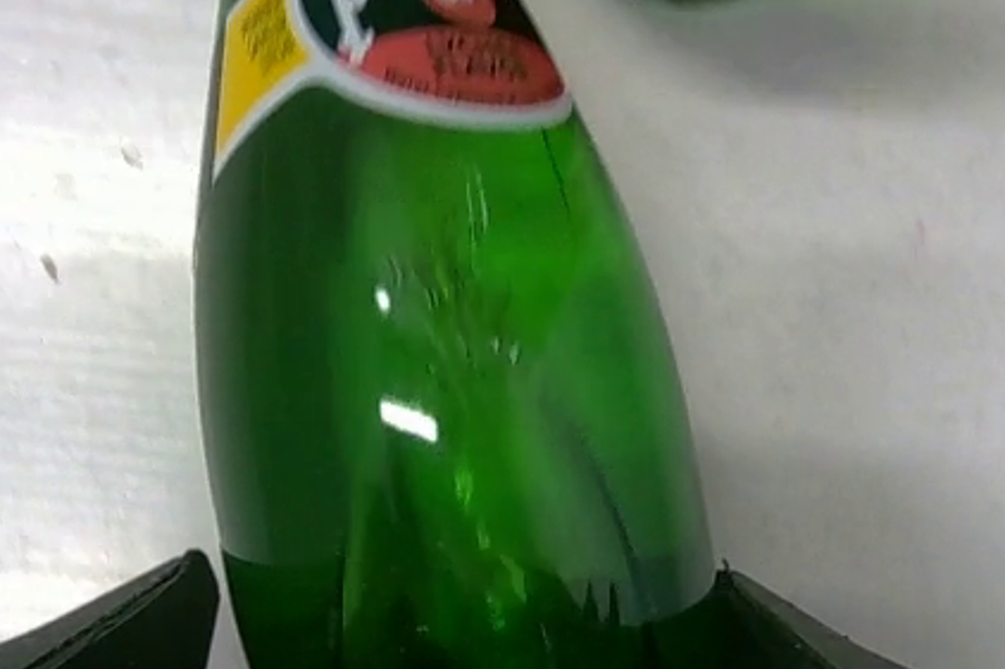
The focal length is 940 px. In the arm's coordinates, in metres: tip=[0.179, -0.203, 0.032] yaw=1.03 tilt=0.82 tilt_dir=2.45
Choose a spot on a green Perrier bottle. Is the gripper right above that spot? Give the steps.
Green Perrier bottle: at (437, 374)
Going straight down, the gripper lands at: (454, 585)
Gap right in the picture ≈ -0.007 m
Gap up in the picture ≈ 0.032 m
Picture right, in the arm's axes = (cos(yaw), sin(yaw)) = (cos(1.03), sin(1.03)) = (0.515, 0.857)
Picture up, in the arm's axes = (-sin(yaw), cos(yaw)) = (-0.857, 0.515)
Move = gap right × picture right + gap up × picture up = -0.007 × (0.515, 0.857) + 0.032 × (-0.857, 0.515) = (-0.031, 0.010) m
New position = tip + move = (0.179, -0.203) + (-0.031, 0.010) = (0.148, -0.193) m
Length of the move = √((-0.031)² + 0.010²) = 0.033 m
Lined up (within 0.02 m)? 0.033 ≥ 0.02, so no
